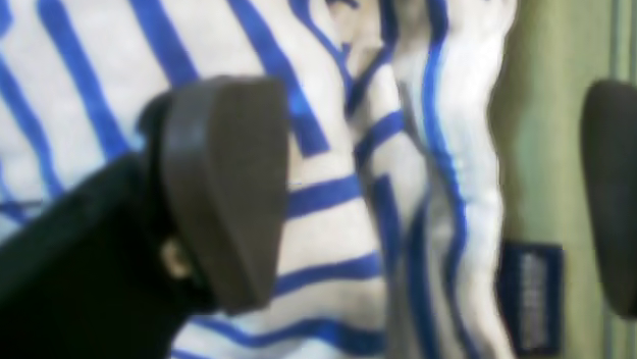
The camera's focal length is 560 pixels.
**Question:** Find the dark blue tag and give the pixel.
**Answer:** x=529, y=298

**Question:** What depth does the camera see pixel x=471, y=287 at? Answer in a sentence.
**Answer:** Its depth is about 14.4 cm.

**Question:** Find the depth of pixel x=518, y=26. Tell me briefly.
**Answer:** 15.1 cm from the camera.

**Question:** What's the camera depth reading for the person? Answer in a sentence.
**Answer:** I'd need a view that shows the person, and this one doesn't.

